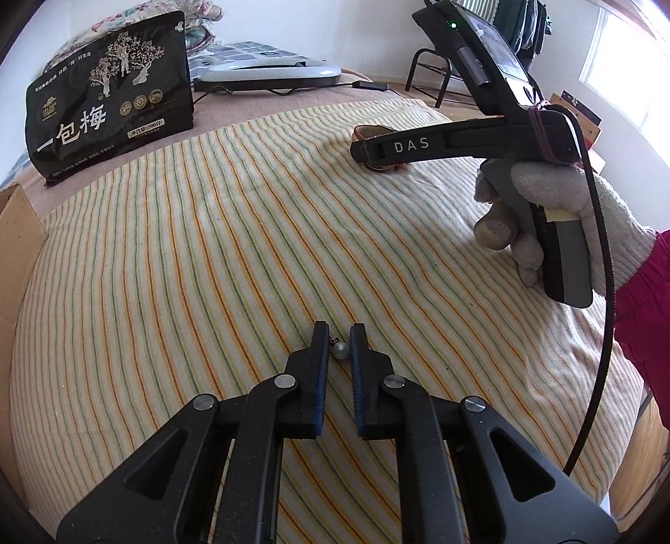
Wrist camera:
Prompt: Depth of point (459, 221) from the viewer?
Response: I'd estimate 18.9 centimetres.

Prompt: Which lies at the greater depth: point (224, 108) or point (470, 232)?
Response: It would be point (224, 108).

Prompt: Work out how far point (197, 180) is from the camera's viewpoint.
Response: That's 17.5 centimetres.

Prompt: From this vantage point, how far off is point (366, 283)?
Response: Point (366, 283) sits about 14.4 centimetres away.

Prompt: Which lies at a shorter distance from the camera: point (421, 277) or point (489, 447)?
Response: Point (489, 447), I think.

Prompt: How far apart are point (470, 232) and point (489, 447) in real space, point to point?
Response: It's about 17.3 centimetres.

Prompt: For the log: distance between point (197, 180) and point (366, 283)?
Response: Roughly 14.9 centimetres in a straight line.

